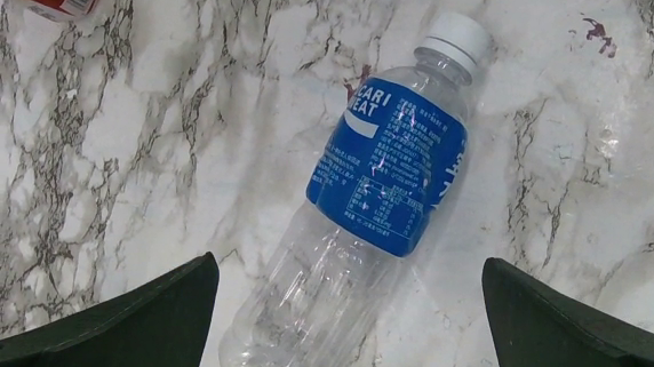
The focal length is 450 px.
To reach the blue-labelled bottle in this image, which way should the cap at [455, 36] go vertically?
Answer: Down
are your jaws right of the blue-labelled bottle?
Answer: No
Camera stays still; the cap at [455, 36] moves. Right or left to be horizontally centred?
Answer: Left
